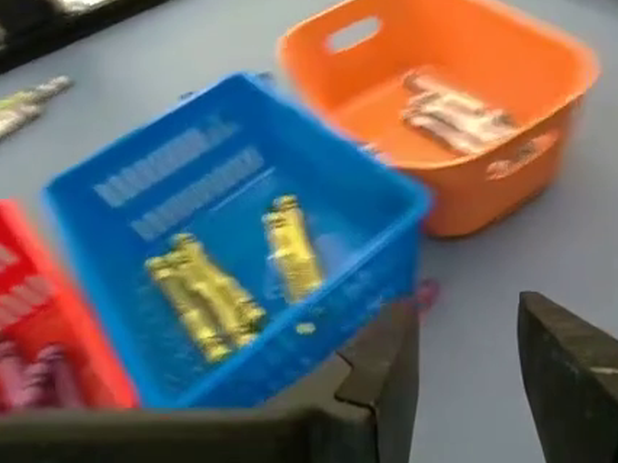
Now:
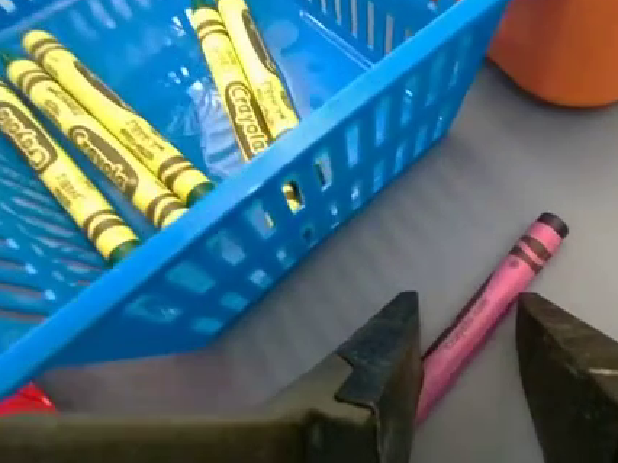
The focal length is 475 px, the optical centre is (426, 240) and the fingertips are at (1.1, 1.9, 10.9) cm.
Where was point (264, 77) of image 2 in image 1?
[307, 257]
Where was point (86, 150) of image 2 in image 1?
[199, 297]
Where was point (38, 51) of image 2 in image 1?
[184, 245]
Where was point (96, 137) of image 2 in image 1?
[204, 293]
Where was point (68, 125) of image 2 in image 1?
[192, 288]
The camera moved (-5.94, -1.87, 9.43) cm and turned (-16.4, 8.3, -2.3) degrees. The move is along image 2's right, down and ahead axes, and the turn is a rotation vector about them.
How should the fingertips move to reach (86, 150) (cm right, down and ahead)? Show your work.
In image 1: (199, 297)
Lens distortion: small
Without the rotation = (199, 297) rotated by (16.4, -8.3, 2.3) degrees = (105, 147)
Disparity in x = 105 - 86 = 19 px
Pixels from centre = 105 - 426 = -321 px
Depth = (focal length * move right - pixels from centre * move ahead) / disparity = (475 * (-5.94) - (-321) * 9.43) / 19 = (-2821.5 - (-3027.03)) / 19 = 205.53 / 19 = 10.8 cm
Right of the camera = (x - centre x) * depth / focal length = (86 - 426) * 10.8 / 475 = -7.7 cm
Down from the camera = (y - centre y) * depth / focal length = (150 - 240) * 10.8 / 475 = -2.0 cm
From the fingertips = (right, down, depth) - fingertips = (-7.7, -2.0, 10.8) - (1.1, 1.9, 10.9) = (-8.8, -3.9, -0.1) cm
Would closing now pinch that exact spot? no
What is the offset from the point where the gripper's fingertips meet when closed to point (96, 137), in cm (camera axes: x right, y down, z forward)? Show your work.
In image 1: (204, 293)
Lens distortion: small
Without the rotation = (204, 293) rotated by (16.4, -8.3, 2.3) degrees = (110, 143)
Disparity in x = 110 - 96 = 14 px
Pixels from centre = 110 - 426 = -316 px
Depth = (focal length * move right - pixels from centre * move ahead) / disparity = (475 * (-5.94) - (-316) * 9.43) / 14 = (-2821.5 - (-2979.88)) / 14 = 158.38 / 14 = 11.3 cm
Right of the camera = (x - centre x) * depth / focal length = (96 - 426) * 11.3 / 475 = -7.9 cm
Down from the camera = (y - centre y) * depth / focal length = (137 - 240) * 11.3 / 475 = -2.5 cm
From the fingertips = (right, down, depth) - fingertips = (-7.9, -2.5, 11.3) - (1.1, 1.9, 10.9) = (-9.0, -4.4, 0.4) cm
Would closing now pinch that exact spot? no
